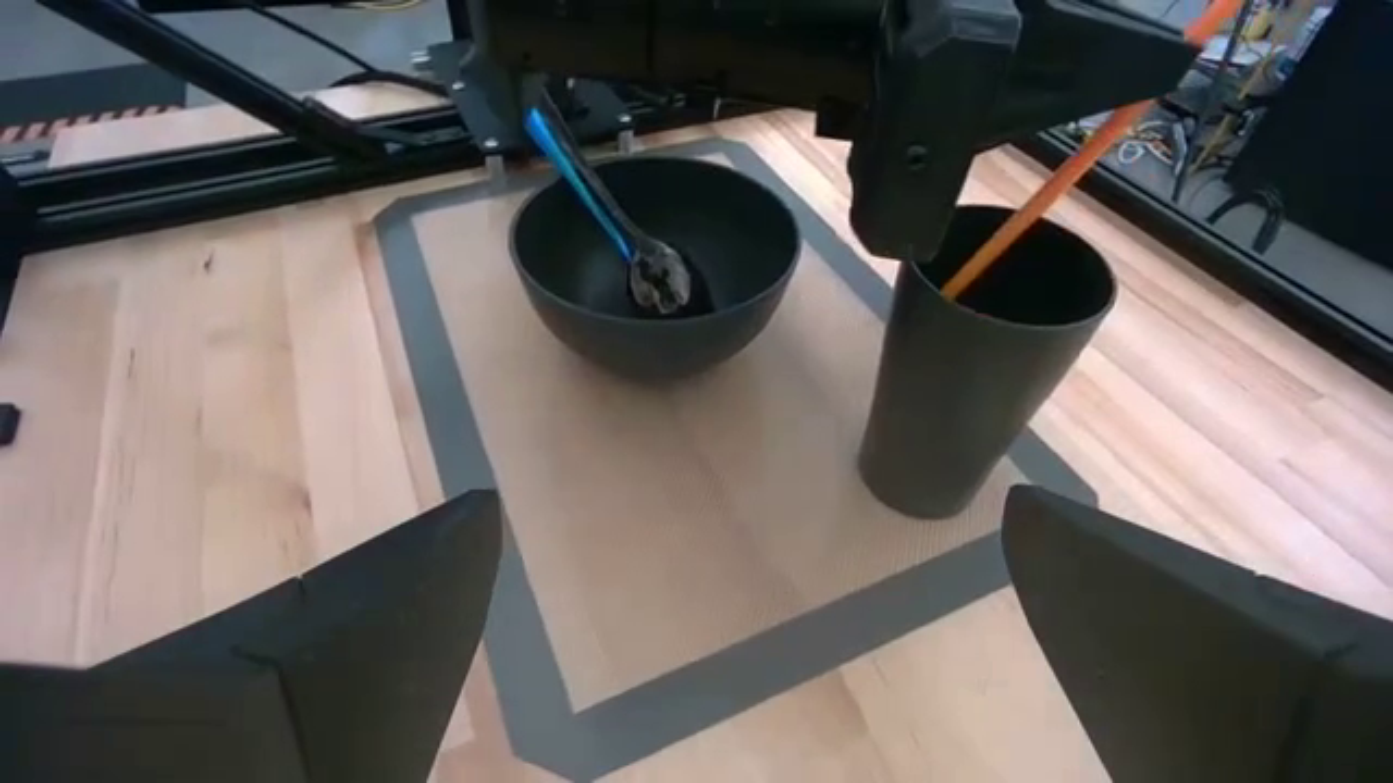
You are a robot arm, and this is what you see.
**Question:** Were the cup exchanged with an item placed at the very middle of the picture, in which direction, right or left, would the cup be carried?
**Answer:** Left

**Question:** To retreat from the cup, should a gripper at the image's centre head left or right in the picture?
**Answer:** Left

